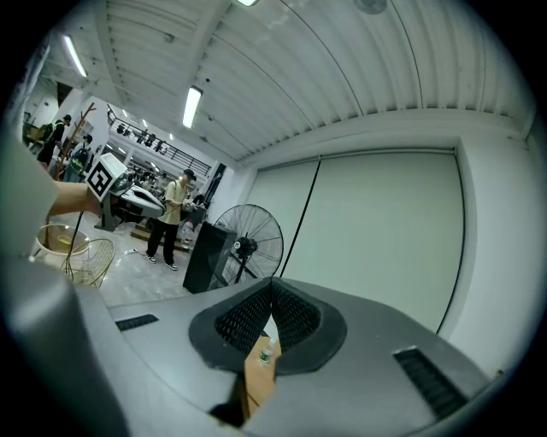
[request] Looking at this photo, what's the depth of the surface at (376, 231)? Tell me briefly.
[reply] Around 1.03 meters.
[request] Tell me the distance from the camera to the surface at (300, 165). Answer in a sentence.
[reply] It's 2.11 meters away.
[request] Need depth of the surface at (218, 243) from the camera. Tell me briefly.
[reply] Approximately 1.59 meters.
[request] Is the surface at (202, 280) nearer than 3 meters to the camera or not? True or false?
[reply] True.
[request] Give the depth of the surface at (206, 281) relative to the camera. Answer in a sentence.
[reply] Its depth is about 1.54 meters.
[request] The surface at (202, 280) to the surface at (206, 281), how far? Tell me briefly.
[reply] Approximately 0.05 meters.
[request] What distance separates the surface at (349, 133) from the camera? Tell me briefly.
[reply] 1.29 meters from the camera.
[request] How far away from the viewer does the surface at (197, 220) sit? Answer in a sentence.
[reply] The camera is 3.38 meters from the surface at (197, 220).
